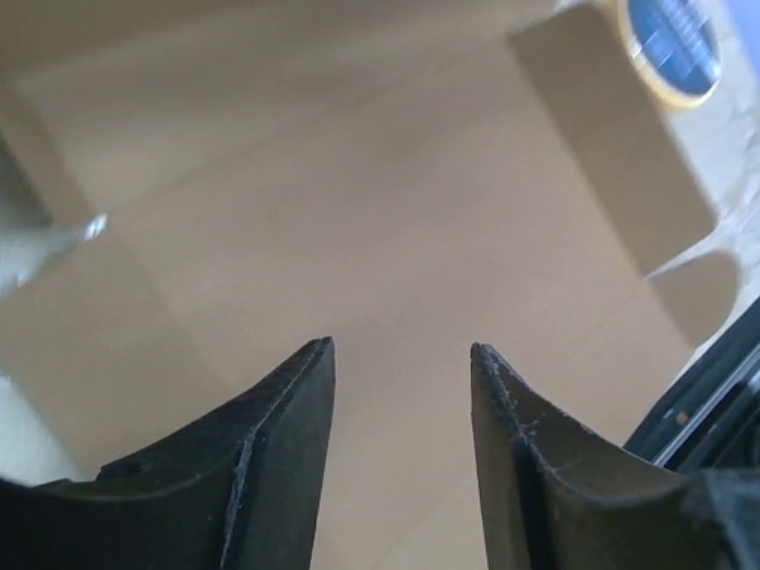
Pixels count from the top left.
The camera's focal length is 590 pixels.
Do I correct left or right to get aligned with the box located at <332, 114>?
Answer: Left.
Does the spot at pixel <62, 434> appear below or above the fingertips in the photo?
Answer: Below.
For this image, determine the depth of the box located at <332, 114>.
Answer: 28.4 cm.
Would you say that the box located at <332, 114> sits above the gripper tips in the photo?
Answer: Yes.
